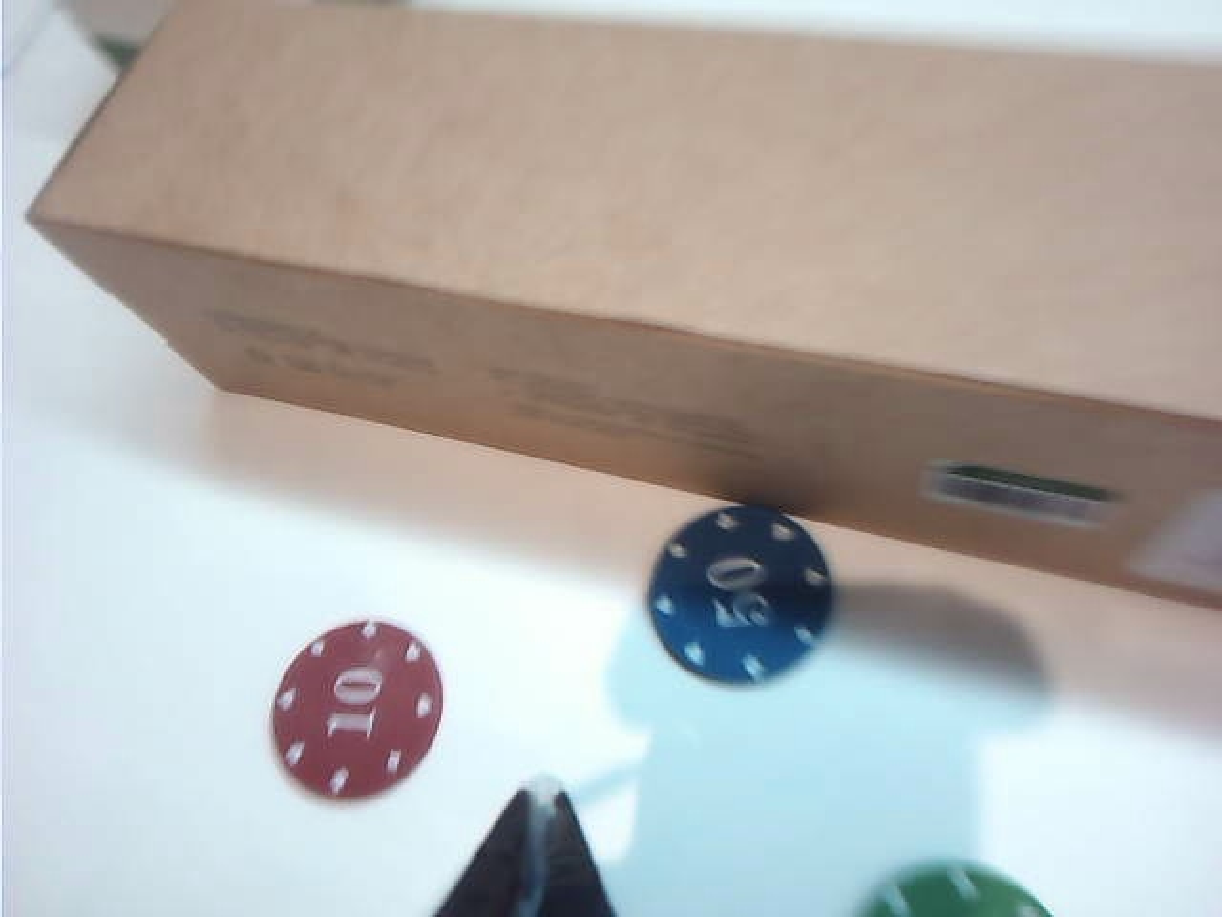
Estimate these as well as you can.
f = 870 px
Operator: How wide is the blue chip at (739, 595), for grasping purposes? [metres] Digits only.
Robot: 0.039
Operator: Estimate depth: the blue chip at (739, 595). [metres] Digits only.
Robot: 0.183
